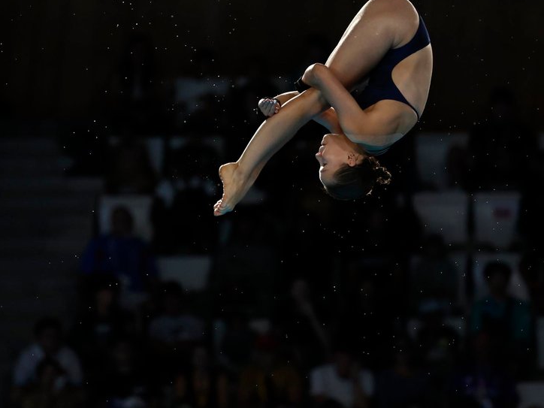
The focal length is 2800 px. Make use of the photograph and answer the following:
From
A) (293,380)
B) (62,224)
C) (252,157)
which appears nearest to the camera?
(252,157)

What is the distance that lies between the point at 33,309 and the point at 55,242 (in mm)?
998

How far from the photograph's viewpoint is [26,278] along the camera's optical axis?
21.7 metres

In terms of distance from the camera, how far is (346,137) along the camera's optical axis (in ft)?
39.4

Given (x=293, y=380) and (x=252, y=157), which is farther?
(x=293, y=380)

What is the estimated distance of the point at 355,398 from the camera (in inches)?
738

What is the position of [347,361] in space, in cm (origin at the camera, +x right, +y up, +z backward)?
(51, -106, -1887)

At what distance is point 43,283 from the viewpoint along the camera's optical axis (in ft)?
70.5

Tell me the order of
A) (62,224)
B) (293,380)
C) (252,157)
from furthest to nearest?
(62,224)
(293,380)
(252,157)

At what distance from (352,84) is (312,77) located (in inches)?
24.6

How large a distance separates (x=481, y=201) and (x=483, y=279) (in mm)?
975

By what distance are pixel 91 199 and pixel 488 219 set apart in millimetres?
3530

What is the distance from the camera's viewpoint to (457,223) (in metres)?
21.0

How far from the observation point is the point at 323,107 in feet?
40.1

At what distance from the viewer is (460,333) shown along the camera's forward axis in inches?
775

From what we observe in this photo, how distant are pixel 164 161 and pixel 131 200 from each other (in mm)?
719

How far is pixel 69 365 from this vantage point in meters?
19.2

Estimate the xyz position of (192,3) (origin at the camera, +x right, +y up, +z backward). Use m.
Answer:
(-0.70, 1.77, -24.75)

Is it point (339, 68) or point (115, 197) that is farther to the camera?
point (115, 197)

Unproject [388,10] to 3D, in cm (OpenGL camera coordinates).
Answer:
(53, 87, -1264)

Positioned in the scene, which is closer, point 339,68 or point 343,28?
point 339,68

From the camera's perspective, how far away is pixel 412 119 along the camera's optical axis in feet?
40.2

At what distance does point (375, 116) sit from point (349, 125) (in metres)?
0.34
